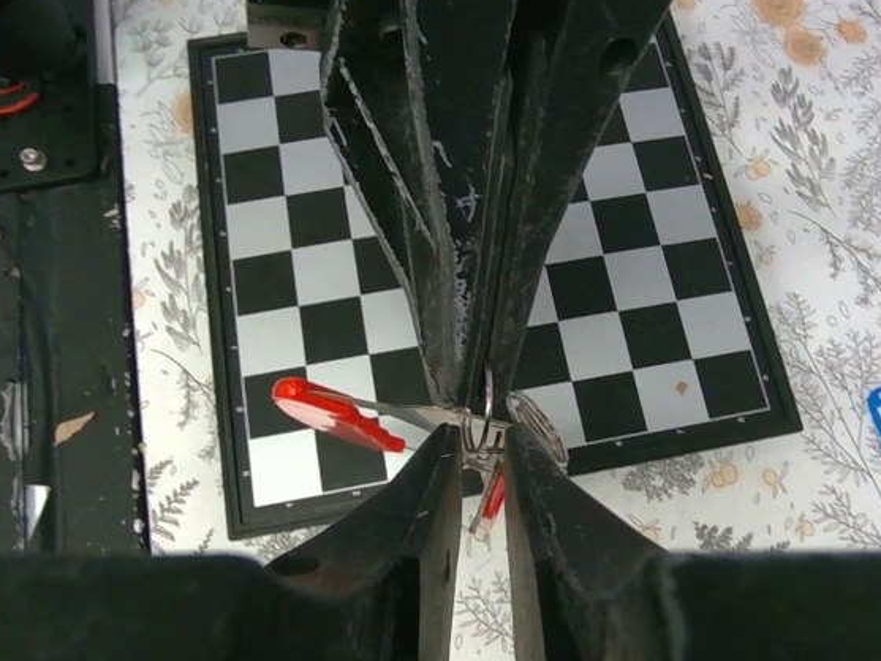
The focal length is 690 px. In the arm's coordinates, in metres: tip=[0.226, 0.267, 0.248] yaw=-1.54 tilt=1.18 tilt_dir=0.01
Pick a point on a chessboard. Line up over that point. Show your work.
Chessboard: at (649, 369)
Going straight down, the gripper lands at: (476, 514)
Error right in the image ≈ 0.099 m
Error up in the image ≈ 0.080 m
Image right, in the arm's axes = (cos(yaw), sin(yaw)) = (cos(-1.54), sin(-1.54)) = (0.031, -1.000)
Image up, in the arm's axes = (-sin(yaw), cos(yaw)) = (1.000, 0.031)
Move = error right · image right + error up · image up = 0.099 · (0.031, -1.000) + 0.080 · (1.000, 0.031) = (0.083, -0.097) m
Goal = tip + move = (0.226, 0.267) + (0.083, -0.097) = (0.309, 0.170) m
Distance to move = √(0.083² + (-0.097)²) = 0.128 m
Lined up to begin with (within 0.02 m)? 0.128 ≥ 0.02, so no
